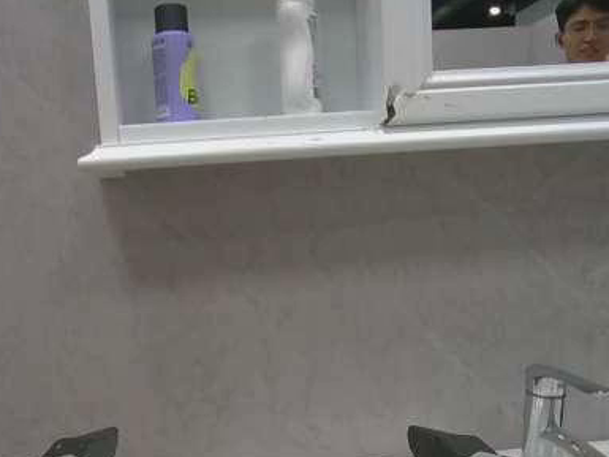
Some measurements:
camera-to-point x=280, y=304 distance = 0.715 m
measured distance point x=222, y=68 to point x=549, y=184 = 0.402 m
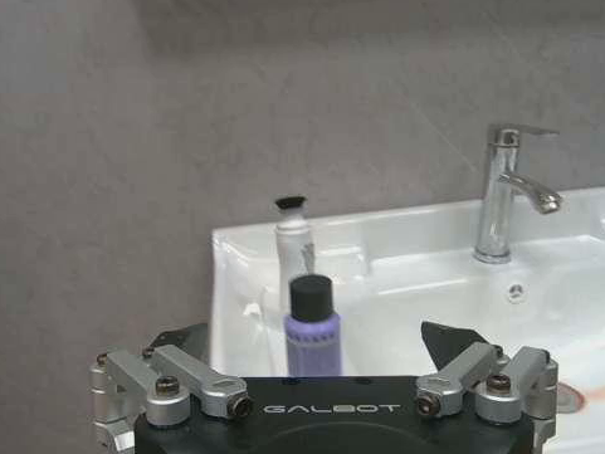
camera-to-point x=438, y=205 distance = 0.733 m
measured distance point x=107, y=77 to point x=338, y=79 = 0.302 m
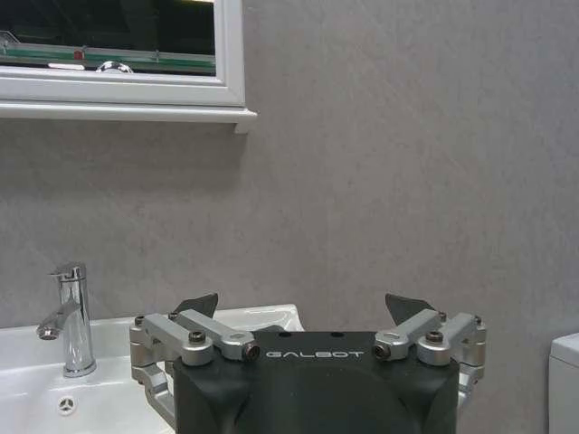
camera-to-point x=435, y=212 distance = 0.812 m
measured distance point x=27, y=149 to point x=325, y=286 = 0.631 m
